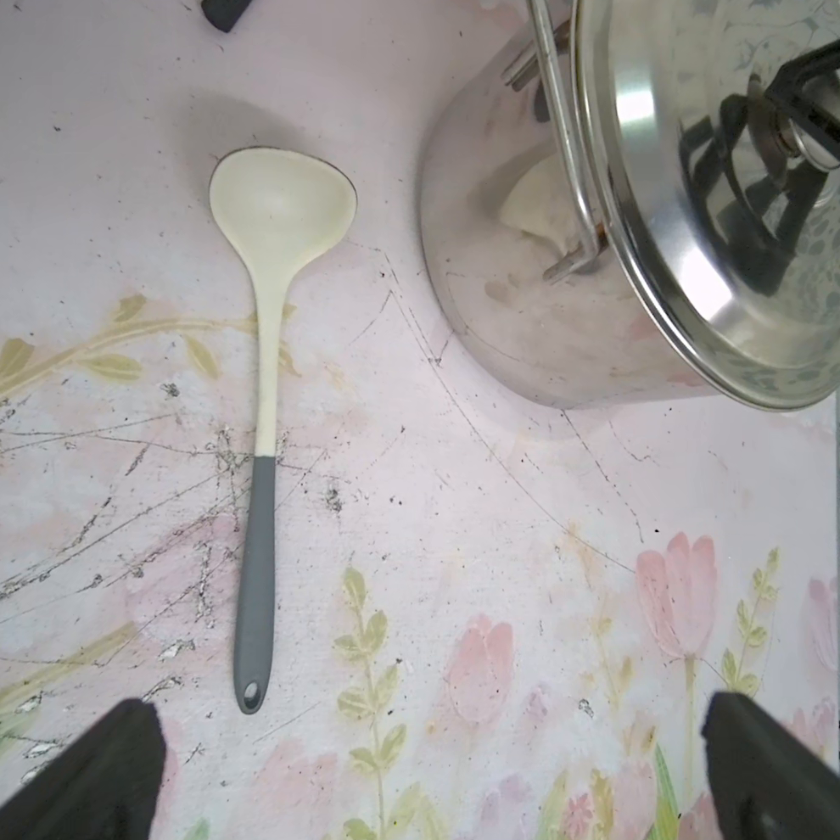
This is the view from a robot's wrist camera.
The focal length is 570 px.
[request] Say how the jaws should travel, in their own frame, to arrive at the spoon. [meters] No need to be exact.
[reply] The spoon is 0.08 m left, 0.04 m up and 0.27 m forward.
